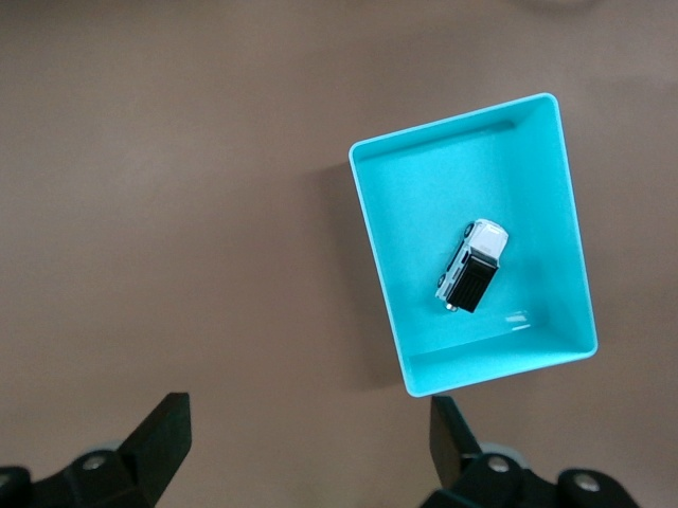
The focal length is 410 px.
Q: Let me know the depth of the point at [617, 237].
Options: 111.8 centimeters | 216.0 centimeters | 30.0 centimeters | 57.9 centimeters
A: 57.9 centimeters
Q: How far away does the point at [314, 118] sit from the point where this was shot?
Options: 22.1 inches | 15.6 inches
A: 22.1 inches
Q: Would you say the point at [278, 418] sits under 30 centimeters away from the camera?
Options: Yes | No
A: No
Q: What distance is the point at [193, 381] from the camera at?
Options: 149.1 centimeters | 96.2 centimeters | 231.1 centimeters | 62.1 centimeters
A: 62.1 centimeters
